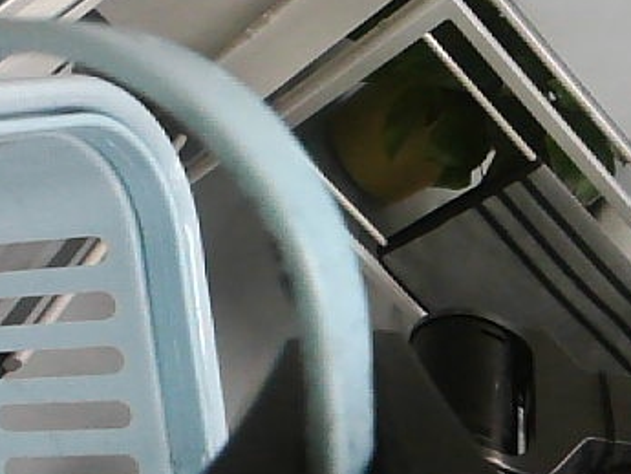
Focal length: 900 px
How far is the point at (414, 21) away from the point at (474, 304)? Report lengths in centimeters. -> My estimate is 42.4 cm.
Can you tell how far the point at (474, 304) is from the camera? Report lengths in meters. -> I'd estimate 1.276 m.
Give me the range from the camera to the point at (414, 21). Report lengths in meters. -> About 1.070 m from the camera.
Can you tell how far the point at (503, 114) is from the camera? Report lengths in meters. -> Somewhere near 1.128 m.
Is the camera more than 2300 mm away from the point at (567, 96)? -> No
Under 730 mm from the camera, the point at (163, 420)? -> Yes
